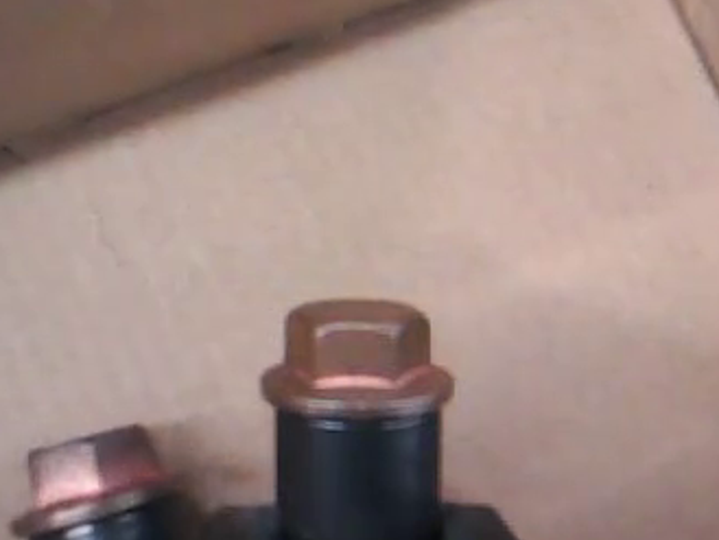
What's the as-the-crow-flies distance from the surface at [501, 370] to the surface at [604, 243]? 2.5 cm
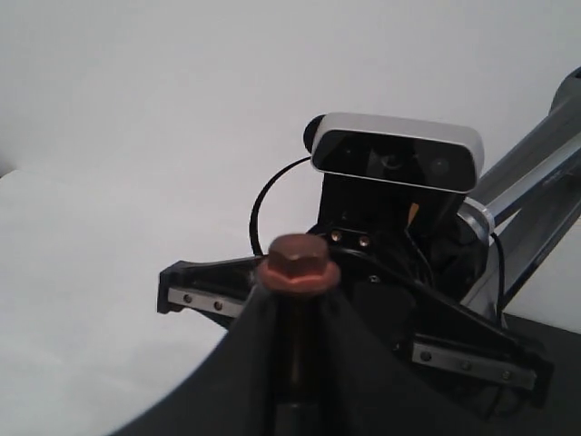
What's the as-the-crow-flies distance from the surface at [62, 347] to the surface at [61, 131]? 40.3 cm
